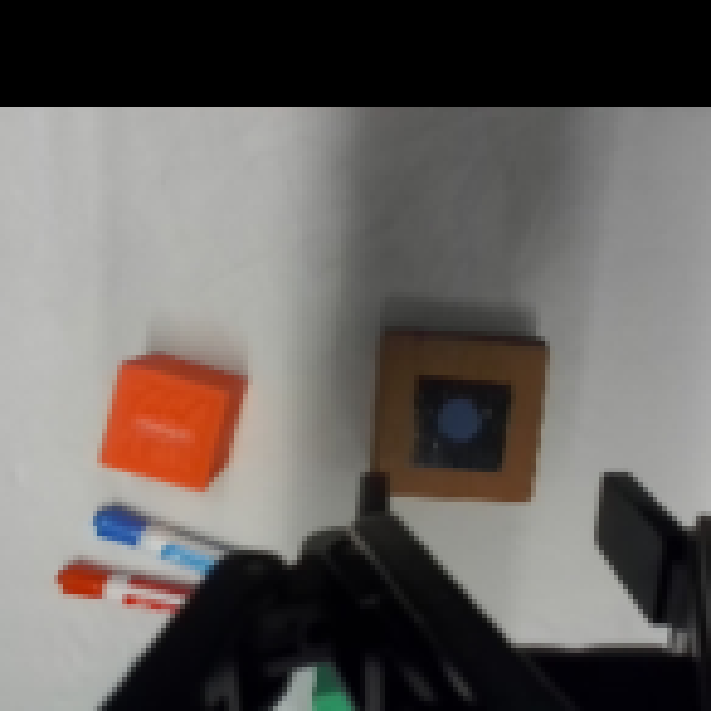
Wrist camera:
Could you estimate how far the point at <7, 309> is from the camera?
35.1 cm

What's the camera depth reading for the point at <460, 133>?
34.0 cm

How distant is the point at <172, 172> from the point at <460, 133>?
16.0 cm

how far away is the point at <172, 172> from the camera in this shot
34.4 cm

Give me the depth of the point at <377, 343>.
34.8 cm

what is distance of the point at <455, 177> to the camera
34.1 cm

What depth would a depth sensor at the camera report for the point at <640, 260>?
34.2 cm

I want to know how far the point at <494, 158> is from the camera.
34.0 cm

